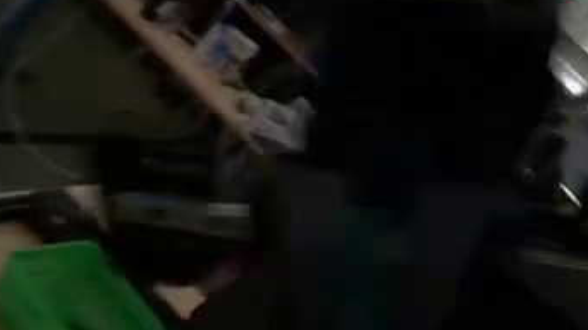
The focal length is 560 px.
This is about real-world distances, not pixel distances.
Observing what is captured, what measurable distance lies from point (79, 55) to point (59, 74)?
394 mm

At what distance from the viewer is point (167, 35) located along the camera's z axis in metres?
2.37

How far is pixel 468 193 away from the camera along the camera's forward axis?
0.465 feet

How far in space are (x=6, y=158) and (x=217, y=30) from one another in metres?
1.00

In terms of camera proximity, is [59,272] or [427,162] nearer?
[427,162]

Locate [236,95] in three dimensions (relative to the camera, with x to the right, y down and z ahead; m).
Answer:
(-0.236, -0.292, 2.406)

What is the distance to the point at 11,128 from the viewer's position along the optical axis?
250.6 cm

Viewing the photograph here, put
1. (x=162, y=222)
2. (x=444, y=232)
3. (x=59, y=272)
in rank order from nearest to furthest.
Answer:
1. (x=444, y=232)
2. (x=162, y=222)
3. (x=59, y=272)

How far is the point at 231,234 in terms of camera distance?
7.08 inches

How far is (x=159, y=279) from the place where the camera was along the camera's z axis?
0.19 meters

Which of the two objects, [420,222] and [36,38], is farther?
[36,38]

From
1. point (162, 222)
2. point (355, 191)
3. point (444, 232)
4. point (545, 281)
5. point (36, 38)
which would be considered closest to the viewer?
point (545, 281)

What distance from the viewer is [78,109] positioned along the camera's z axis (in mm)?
3078

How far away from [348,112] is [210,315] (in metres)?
0.10

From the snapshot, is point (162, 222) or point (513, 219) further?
point (162, 222)

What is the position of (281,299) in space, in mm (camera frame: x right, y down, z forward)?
(-2, 20, 82)

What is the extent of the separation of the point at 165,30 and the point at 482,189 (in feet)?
7.86

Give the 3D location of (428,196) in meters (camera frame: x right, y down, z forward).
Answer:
(0.035, 0.008, 0.142)

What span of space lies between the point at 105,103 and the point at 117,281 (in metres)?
2.92

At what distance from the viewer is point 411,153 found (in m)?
0.16

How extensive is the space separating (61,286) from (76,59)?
320.9 cm

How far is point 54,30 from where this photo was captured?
3.17 metres

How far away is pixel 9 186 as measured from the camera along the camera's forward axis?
2.19m
